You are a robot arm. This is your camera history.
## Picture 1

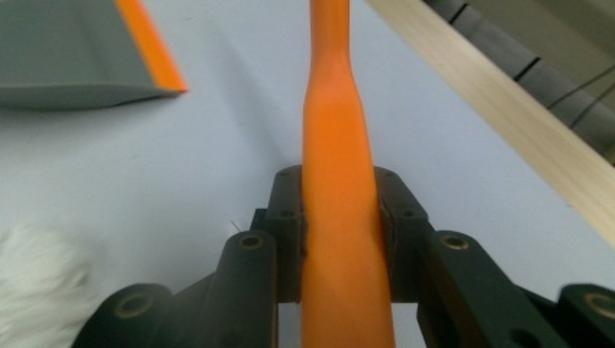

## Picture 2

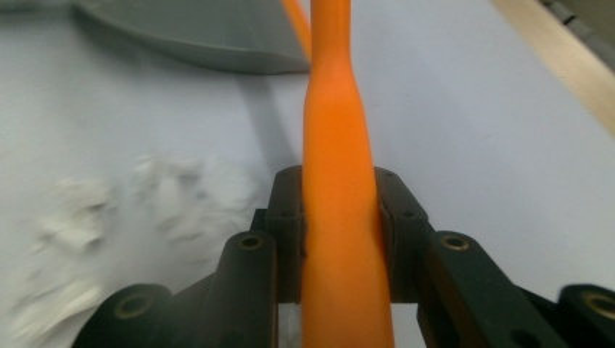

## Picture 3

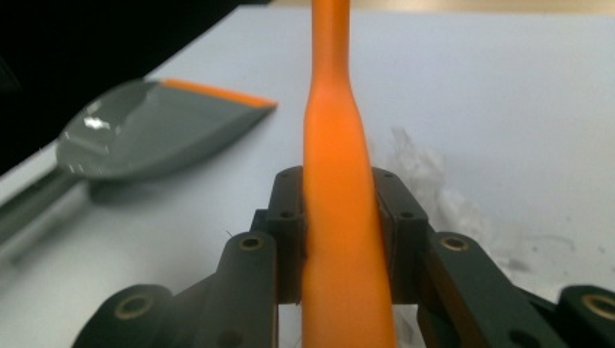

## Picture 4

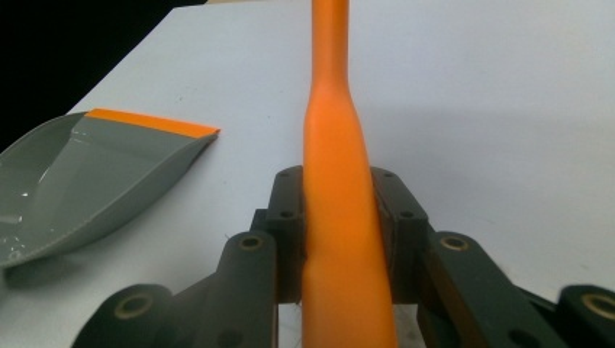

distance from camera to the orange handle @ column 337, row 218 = 3.3 inches.
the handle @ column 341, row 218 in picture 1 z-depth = 3.3 inches.
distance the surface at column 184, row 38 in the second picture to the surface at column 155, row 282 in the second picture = 6.2 inches.
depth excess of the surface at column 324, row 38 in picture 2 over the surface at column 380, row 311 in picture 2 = 0.9 inches.
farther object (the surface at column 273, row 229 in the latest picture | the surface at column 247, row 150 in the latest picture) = The surface at column 247, row 150 in the latest picture.
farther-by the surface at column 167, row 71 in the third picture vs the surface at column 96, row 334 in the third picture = 13.7 inches.
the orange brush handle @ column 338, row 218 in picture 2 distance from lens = 3.3 inches.
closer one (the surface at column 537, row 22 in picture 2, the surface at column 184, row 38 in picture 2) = The surface at column 184, row 38 in picture 2.
